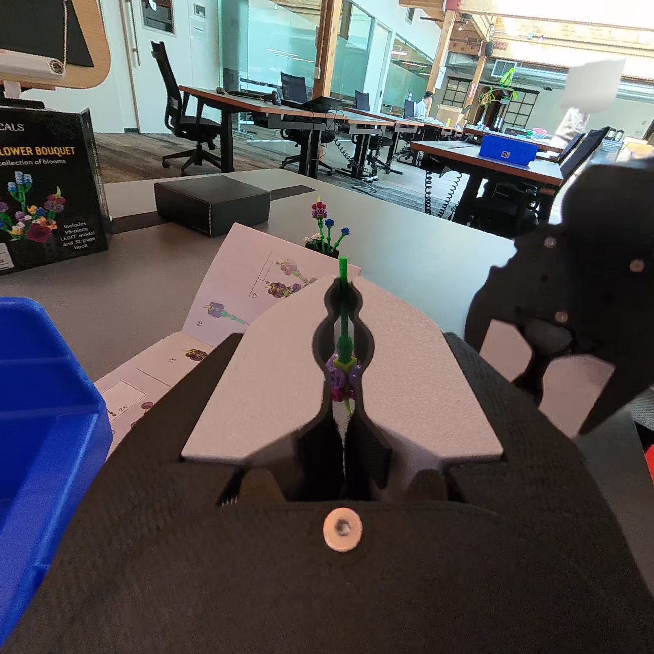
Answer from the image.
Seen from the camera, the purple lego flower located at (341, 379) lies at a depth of 14.7 centimetres.
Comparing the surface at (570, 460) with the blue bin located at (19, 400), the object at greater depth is the blue bin located at (19, 400).
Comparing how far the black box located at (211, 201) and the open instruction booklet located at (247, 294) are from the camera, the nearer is the open instruction booklet.
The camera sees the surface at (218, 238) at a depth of 44.4 centimetres.
